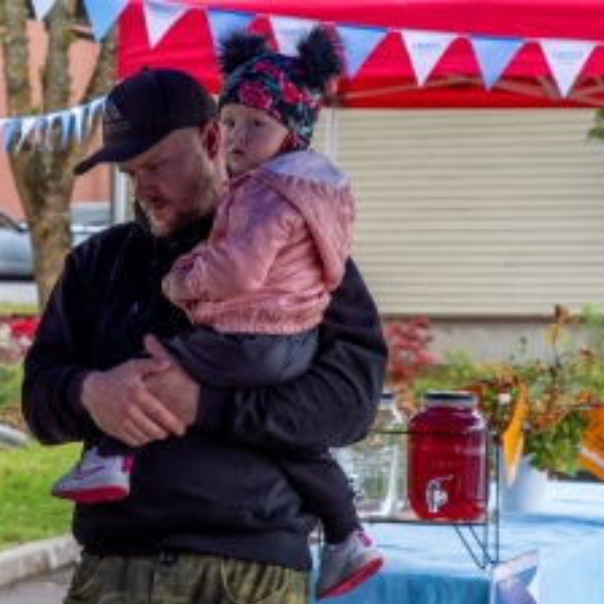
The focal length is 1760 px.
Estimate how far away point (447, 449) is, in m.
4.359
